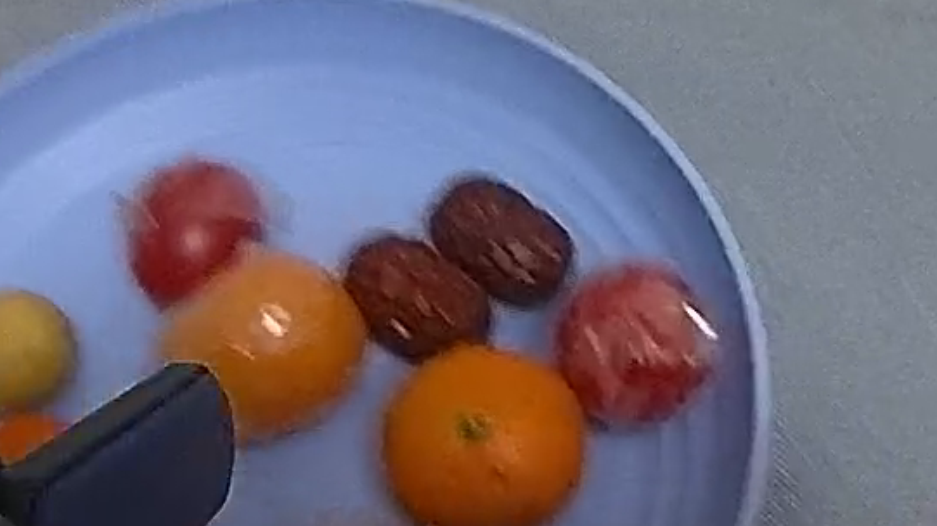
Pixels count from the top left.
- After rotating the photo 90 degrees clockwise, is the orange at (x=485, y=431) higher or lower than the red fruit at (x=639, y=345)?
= higher
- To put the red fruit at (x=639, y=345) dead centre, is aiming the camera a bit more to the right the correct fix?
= yes
